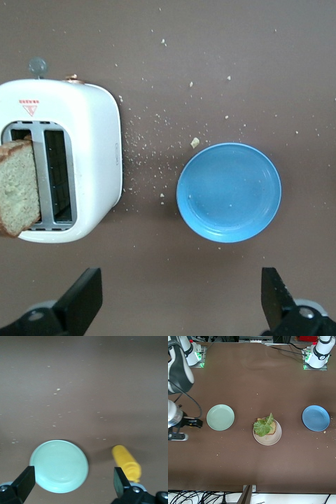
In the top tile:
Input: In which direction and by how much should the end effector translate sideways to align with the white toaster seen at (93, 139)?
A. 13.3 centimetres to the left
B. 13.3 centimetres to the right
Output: A
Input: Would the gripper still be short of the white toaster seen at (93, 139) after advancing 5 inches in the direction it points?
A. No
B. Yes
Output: B
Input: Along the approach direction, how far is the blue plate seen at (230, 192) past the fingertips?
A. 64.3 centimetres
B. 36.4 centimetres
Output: B
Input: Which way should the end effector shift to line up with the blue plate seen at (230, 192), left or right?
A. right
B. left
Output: A
